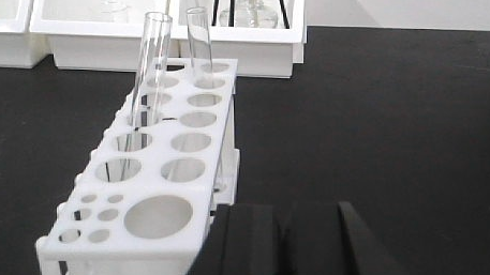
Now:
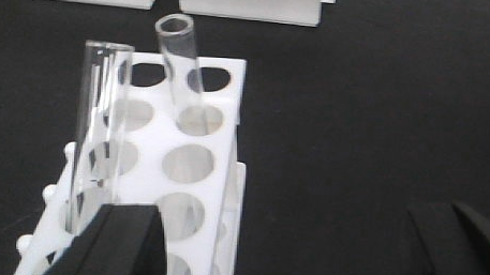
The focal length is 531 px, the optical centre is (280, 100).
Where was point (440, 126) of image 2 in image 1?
[386, 130]
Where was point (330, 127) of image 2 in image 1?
[303, 133]
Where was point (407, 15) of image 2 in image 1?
[360, 71]
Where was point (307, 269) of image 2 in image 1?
[289, 206]
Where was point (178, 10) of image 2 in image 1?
hidden
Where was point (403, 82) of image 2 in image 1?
[358, 107]
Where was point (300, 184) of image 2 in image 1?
[282, 163]
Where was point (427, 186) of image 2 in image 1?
[377, 161]
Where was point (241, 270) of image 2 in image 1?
[240, 208]
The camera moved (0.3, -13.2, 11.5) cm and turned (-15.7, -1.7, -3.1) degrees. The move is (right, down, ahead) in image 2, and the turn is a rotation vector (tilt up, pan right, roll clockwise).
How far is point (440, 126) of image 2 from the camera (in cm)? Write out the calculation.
Match in image 1: (386, 130)
Lens distortion: small
With the camera's turn undone = (386, 130) rotated by (15.7, 1.7, 3.1) degrees = (407, -11)
Disparity in y = -11 - 126 = -137 px
Pixels from centre = -11 - 100 = -111 px
Depth = (focal length * move down - pixels from centre * move ahead) / disparity = (531 * (-13.2) - (-111) * 11.5) / (-137) = (-7009.2 - (-1276.5)) / (-137) = -5732.7 / (-137) = 41.8 cm
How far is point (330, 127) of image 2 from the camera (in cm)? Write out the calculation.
Match in image 1: (303, 133)
Lens distortion: small
With the camera's turn undone = (303, 133) rotated by (15.7, 1.7, 3.1) degrees = (322, -13)
Disparity in y = -13 - 127 = -140 px
Pixels from centre = -13 - 100 = -113 px
Depth = (focal length * move down - pixels from centre * move ahead) / disparity = (531 * (-13.2) - (-113) * 11.5) / (-140) = (-7009.2 - (-1299.5)) / (-140) = -5709.7 / (-140) = 40.8 cm
